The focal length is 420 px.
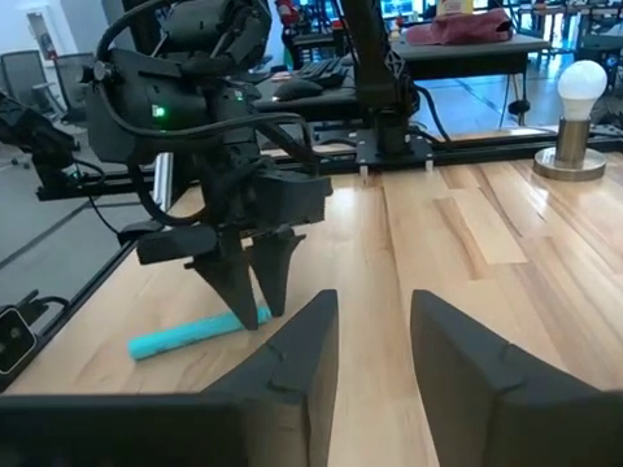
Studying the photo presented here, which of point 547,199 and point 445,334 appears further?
point 547,199

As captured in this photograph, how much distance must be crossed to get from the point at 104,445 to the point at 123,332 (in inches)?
15.85

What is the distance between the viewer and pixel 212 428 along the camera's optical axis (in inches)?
1.40

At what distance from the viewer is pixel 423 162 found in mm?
673

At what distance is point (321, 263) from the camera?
1.514 ft

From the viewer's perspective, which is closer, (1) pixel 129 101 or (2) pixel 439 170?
(1) pixel 129 101

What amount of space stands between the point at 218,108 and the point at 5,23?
525.1 centimetres

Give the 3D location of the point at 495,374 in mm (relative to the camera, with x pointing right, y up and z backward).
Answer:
(28, -22, -63)

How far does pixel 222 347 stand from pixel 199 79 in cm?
21.5

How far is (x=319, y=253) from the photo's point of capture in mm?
482

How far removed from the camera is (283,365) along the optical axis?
0.066m

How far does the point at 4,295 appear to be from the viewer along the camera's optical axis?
84.66 inches

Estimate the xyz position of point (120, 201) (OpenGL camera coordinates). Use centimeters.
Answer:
(-33.2, 5.6, -75.5)

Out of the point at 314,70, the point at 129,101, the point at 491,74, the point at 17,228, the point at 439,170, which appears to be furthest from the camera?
the point at 17,228

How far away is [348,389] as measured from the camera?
0.303 meters

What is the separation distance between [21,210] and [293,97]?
300.3 cm

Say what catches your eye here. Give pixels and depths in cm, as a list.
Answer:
- marker (186, 339): 36.7 cm

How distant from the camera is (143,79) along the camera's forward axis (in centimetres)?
28.4
